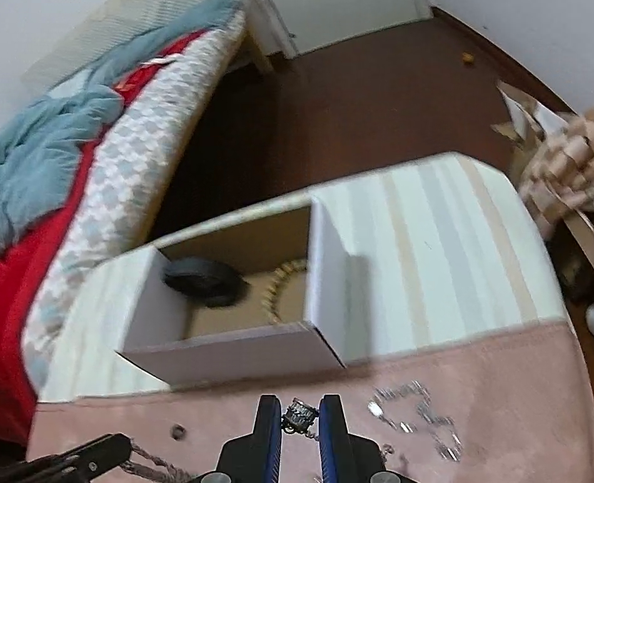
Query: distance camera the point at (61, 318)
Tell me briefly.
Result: About 0.498 meters.
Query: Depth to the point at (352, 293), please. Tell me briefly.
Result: Maybe 0.323 meters.
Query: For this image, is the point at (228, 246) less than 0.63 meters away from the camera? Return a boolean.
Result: True
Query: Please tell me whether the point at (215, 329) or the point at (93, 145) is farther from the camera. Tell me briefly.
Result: The point at (93, 145).
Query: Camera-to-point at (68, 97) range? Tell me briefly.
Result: Looks like 1.005 meters.
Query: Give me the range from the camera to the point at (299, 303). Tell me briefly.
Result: That's 0.336 meters.
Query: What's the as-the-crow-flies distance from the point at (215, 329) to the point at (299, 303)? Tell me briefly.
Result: approx 0.088 meters
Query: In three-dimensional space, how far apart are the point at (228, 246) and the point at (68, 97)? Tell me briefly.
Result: I get 1.035 meters.
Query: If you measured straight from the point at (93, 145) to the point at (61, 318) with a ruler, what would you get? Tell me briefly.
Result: Just about 0.515 meters.
